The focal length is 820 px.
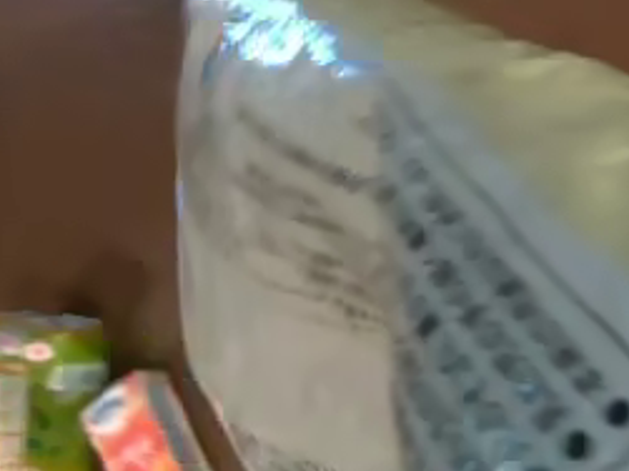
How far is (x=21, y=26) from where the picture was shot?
2.059 ft

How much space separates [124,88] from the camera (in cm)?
57.2

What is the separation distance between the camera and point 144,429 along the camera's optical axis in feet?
1.659

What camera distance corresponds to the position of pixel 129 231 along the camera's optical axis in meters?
0.561

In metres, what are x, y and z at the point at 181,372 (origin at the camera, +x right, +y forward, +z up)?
(-0.077, 0.531, -0.082)

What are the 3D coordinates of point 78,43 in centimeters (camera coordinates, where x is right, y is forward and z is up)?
(-15.6, 59.6, 13.2)

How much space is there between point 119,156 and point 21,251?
0.103m

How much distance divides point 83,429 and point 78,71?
0.237 meters

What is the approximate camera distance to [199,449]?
514 millimetres

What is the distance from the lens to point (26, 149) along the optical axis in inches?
24.27

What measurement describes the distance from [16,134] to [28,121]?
0.57 inches

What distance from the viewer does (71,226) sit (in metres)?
0.589

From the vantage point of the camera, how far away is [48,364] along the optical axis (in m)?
0.532

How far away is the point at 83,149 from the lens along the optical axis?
588 mm

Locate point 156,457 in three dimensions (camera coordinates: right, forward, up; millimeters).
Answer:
(-85, 501, -125)
